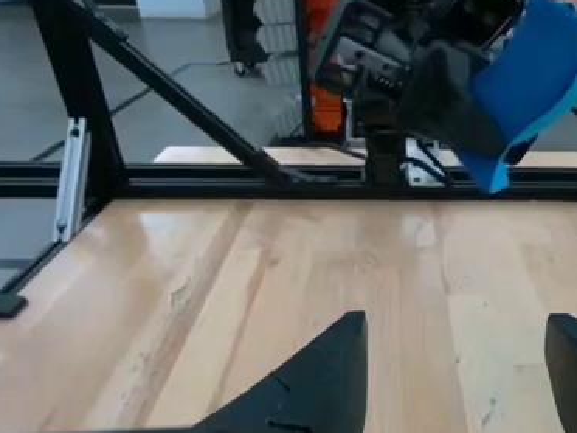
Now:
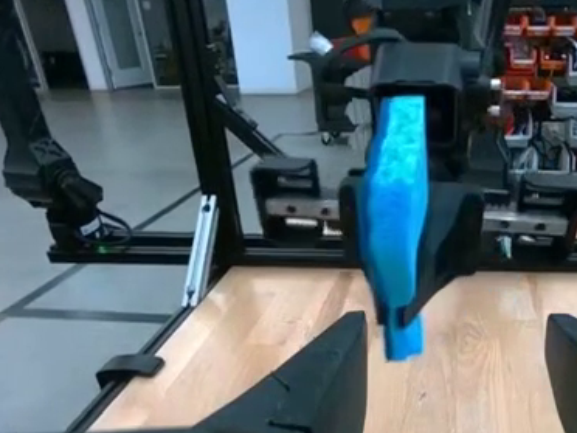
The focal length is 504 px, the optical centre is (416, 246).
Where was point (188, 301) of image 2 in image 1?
[59, 237]
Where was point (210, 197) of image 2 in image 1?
[78, 121]
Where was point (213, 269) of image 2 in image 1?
[89, 201]
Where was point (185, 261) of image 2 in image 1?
[53, 193]
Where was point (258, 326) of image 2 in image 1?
[141, 261]
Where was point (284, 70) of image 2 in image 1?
out of view
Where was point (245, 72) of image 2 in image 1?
out of view
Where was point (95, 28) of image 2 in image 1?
out of view
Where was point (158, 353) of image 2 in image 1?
[21, 291]
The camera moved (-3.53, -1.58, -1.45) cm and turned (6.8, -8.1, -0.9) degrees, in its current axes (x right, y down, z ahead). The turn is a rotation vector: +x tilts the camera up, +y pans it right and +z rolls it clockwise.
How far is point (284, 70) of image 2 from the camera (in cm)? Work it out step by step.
In image 1: out of view, so can't triangulate
Depth by eye: about 516.6 cm
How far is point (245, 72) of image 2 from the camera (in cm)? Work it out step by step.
In image 1: out of view, so can't triangulate
Depth by eye: about 526.0 cm
